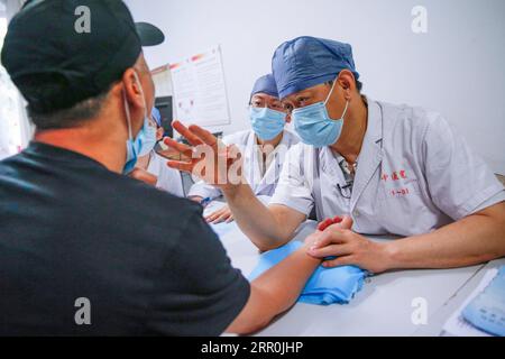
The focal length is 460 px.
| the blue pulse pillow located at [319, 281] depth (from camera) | 36.2 inches |
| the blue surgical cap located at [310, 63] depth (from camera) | 45.7 inches |
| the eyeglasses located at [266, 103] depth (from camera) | 69.9 inches |
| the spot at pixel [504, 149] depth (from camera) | 60.9 inches |
